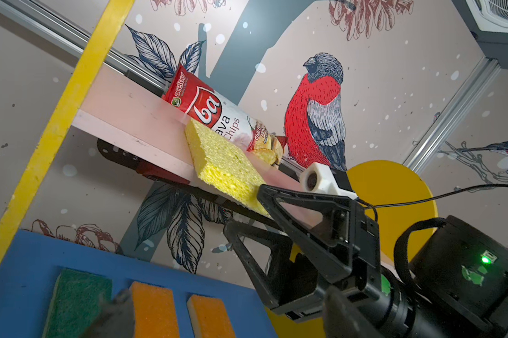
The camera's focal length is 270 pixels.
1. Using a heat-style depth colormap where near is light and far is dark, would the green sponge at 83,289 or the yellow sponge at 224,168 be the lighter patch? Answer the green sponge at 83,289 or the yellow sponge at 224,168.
The yellow sponge.
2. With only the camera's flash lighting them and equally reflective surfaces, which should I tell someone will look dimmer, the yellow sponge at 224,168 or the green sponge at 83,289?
The green sponge.
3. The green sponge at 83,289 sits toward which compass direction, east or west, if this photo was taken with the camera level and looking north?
West.
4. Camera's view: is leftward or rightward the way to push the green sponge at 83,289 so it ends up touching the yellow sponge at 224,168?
Rightward.
